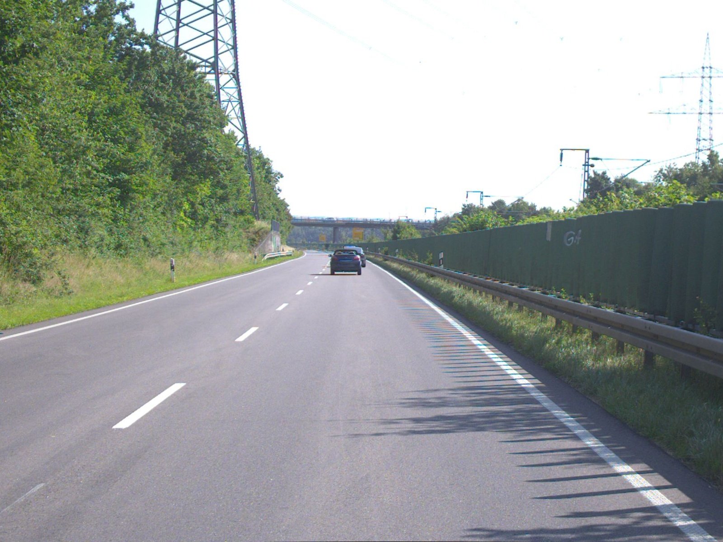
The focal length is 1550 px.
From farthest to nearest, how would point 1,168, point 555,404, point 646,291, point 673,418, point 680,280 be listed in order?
point 1,168 → point 646,291 → point 680,280 → point 555,404 → point 673,418

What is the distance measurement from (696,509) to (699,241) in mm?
7005

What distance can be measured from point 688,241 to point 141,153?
160 feet

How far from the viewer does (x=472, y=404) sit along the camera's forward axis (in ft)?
49.1

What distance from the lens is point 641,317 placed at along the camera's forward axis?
16729 mm

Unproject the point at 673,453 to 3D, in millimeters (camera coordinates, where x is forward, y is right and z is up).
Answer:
(11660, 2357, -1368)

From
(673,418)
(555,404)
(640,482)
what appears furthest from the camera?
(555,404)

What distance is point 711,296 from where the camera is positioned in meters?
15.0

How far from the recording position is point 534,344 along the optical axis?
77.5 ft

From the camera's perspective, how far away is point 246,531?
8270mm

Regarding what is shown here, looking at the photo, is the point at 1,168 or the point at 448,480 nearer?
the point at 448,480

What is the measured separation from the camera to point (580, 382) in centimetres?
1757

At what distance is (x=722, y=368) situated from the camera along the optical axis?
41.6 ft

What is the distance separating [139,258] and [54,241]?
20.8m

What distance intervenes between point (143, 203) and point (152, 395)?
5132cm

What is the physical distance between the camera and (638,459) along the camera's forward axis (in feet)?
36.7

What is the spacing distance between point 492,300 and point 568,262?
10.5 metres

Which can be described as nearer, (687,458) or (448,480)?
(448,480)

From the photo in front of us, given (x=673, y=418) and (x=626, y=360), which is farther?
(x=626, y=360)

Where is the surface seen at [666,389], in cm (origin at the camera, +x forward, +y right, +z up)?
(1490, 295, -114)

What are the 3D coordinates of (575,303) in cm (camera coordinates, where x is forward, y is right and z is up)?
(2223, 308, -46)

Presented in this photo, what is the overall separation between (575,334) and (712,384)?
27.1 feet

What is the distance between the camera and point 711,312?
1491 centimetres
